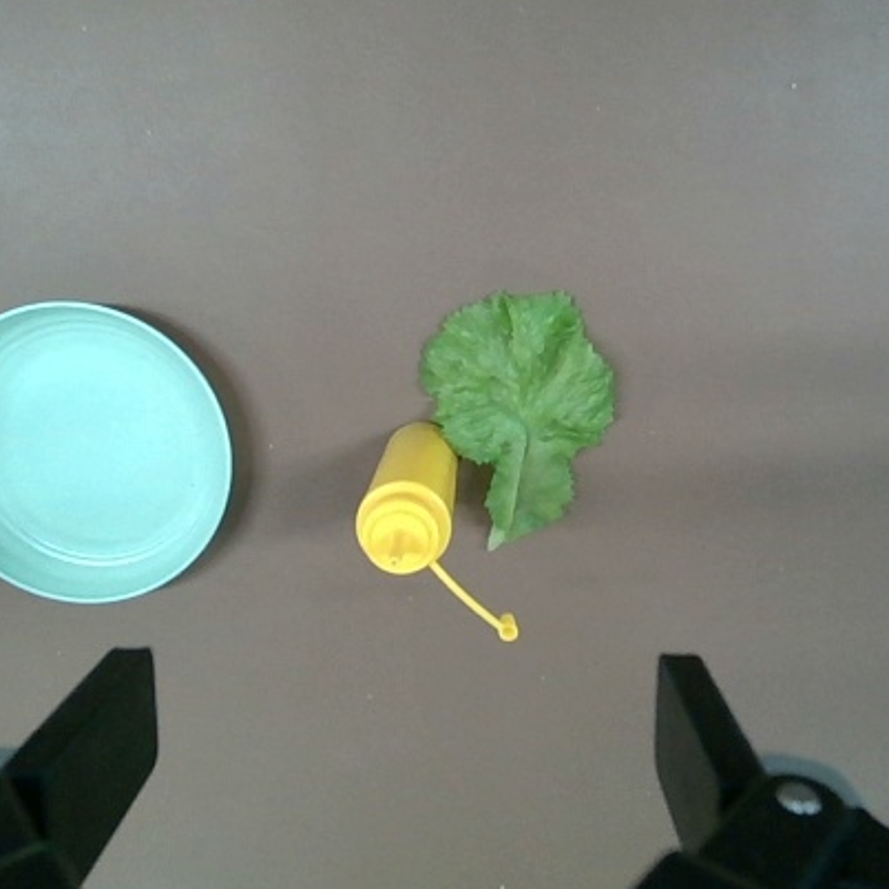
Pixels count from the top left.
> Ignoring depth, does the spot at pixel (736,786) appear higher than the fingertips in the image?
no
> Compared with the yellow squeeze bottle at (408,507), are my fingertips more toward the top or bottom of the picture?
bottom
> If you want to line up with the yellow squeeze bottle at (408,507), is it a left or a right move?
left
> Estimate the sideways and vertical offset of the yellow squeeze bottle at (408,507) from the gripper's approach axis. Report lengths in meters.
left: 0.017 m and down: 0.040 m
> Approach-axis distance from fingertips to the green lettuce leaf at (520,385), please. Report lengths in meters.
~0.378 m
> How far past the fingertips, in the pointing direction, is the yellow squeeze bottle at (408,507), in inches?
~9.8 in
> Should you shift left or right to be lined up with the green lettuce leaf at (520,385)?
right
